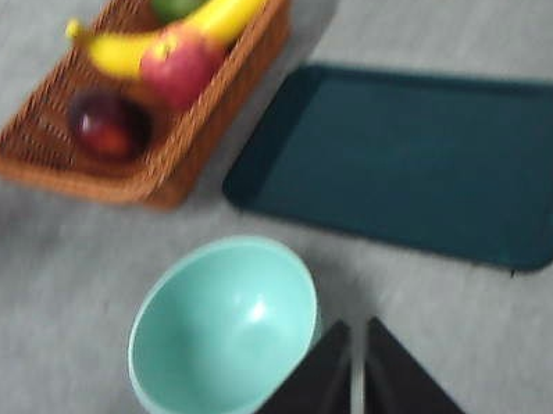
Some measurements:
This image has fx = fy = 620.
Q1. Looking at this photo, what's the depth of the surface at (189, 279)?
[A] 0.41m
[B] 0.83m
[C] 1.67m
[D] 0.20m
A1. A

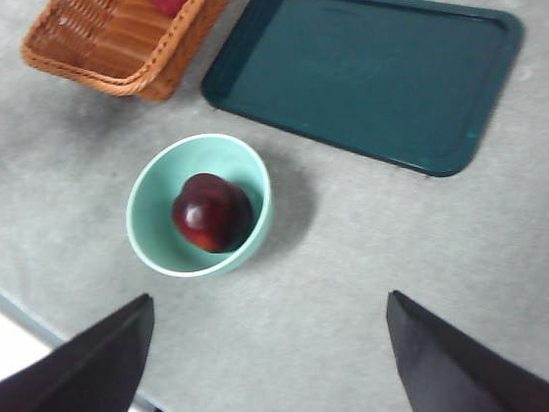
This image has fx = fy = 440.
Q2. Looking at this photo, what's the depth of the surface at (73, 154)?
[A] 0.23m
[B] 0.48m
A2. B

